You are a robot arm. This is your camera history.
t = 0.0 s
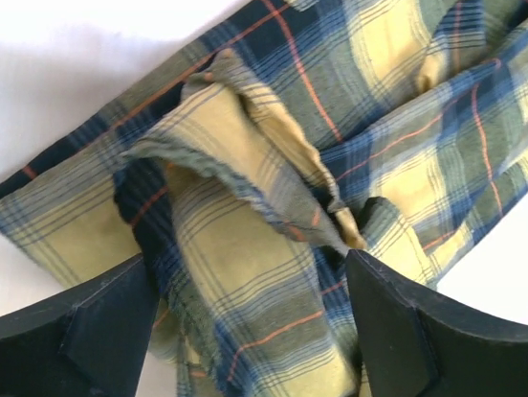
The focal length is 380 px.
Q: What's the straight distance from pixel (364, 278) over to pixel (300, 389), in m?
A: 0.116 meters.
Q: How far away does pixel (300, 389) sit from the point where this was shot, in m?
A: 0.202 meters.
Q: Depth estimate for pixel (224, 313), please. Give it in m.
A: 0.173 meters.
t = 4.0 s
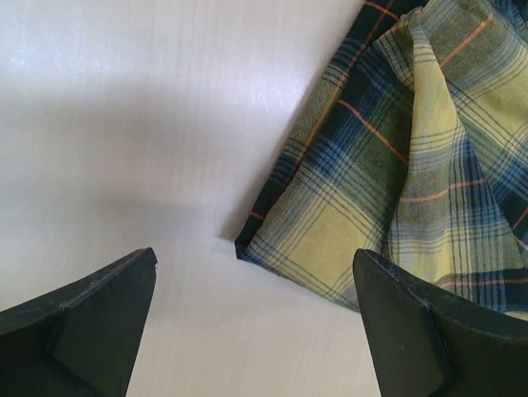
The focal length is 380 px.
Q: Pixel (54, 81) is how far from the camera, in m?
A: 0.171 meters.
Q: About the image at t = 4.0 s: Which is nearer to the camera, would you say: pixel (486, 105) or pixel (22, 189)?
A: Pixel (22, 189).
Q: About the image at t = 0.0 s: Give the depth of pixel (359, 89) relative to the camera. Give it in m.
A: 0.223 meters.
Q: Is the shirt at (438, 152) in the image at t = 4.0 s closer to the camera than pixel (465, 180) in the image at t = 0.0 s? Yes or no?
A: Yes.
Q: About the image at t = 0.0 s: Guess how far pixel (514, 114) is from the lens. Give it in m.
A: 0.277 meters.
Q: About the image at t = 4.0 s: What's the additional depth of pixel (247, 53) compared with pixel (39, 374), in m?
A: 0.125 meters.
